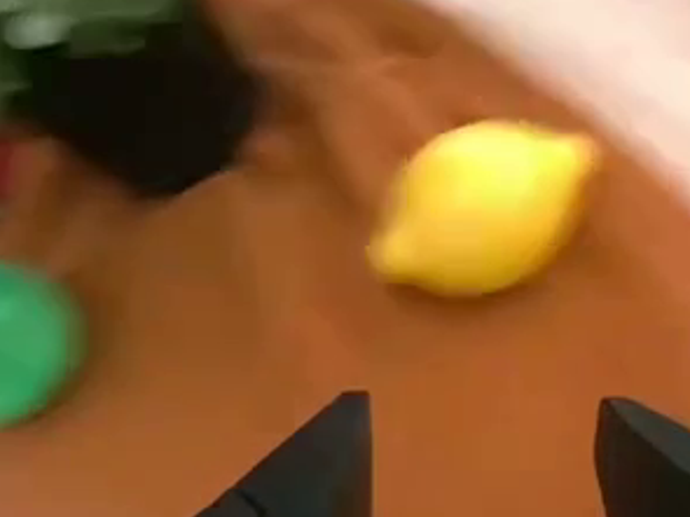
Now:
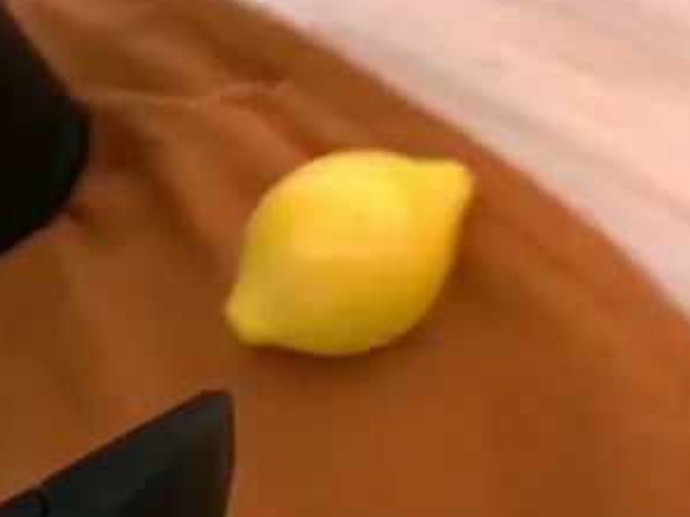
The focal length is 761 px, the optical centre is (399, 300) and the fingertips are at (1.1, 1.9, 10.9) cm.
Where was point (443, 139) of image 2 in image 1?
[570, 113]
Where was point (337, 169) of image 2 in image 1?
[476, 139]
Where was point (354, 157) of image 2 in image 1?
[491, 129]
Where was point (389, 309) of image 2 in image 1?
[511, 259]
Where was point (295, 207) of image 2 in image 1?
[437, 170]
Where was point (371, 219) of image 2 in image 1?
[502, 184]
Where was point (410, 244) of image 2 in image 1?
[534, 206]
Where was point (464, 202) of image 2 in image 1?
[584, 172]
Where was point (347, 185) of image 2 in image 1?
[483, 155]
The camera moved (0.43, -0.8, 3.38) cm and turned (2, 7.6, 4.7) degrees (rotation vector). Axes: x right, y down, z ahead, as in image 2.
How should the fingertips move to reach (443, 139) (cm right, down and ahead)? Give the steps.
In image 1: (570, 113)
Lens distortion: small
With the camera's turn undone = (570, 113) rotated by (-2, -7.6, -4.7) degrees = (451, 135)
Parallax in x = 451 − 443 = 8 px, too small to triangulate
Depth ≈ 20.4 cm
Right of the camera = (x − centre x) × depth / focal length = (443 − 399) × 20.4 / 761 = 1.2 cm
Down from the camera = (y − centre y) × depth / focal length = (139 − 300) × 20.4 / 761 = -4.3 cm
From the fingertips = (right, down, depth) − fingertips = (1.2, -4.3, 20.4) − (1.1, 1.9, 10.9) = (0.1, -6.2, 9.5) cm
Between the fingers? no
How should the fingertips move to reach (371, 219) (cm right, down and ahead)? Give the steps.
In image 1: (502, 184)
Lens distortion: small
With the camera's turn undone = (502, 184) rotated by (-2, -7.6, -4.7) degrees = (392, 208)
Parallax in x = 392 − 371 = 21 px
Pixels from centre = 392 − 399 = -7 px
Depth = (focal length × move right − pixels from centre × move ahead) / parallax = (761 × 0.43 − (-7) × 3.38) / 21 = (327.23 − (-23.66)) / 21 = 350.89 / 21 = 16.7 cm
Right of the camera = (x − centre x) × depth / focal length = (371 − 399) × 16.7 / 761 = -0.6 cm
Down from the camera = (y − centre y) × depth / focal length = (219 − 300) × 16.7 / 761 = -1.8 cm
From the fingertips = (right, down, depth) − fingertips = (-0.6, -1.8, 16.7) − (1.1, 1.9, 10.9) = (-1.7, -3.7, 5.8) cm
Between the fingers? no
